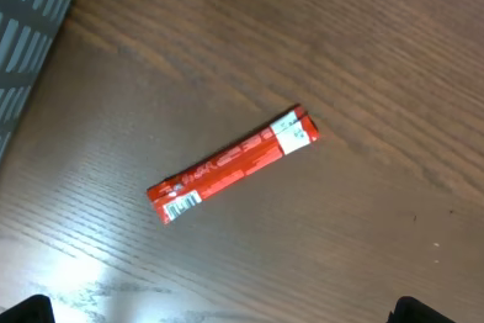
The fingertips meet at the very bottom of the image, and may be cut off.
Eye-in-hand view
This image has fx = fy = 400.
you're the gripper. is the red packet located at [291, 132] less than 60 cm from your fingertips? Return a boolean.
true
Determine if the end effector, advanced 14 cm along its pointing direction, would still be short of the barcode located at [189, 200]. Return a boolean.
true
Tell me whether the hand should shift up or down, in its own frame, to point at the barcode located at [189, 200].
down
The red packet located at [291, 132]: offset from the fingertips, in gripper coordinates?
6.4 cm right, 4.9 cm down, 26.4 cm forward
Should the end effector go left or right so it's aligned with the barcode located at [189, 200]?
left
